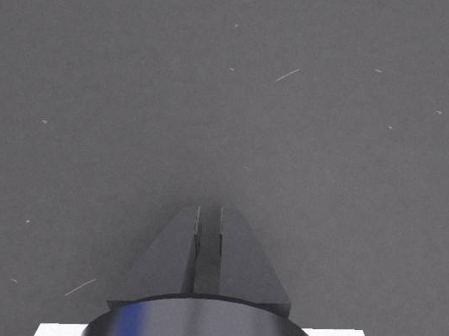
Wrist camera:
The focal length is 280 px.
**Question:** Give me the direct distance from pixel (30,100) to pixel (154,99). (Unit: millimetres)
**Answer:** About 78 mm.

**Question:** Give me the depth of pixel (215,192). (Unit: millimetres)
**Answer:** 171 mm.

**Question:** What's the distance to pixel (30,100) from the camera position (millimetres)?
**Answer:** Around 179 mm.

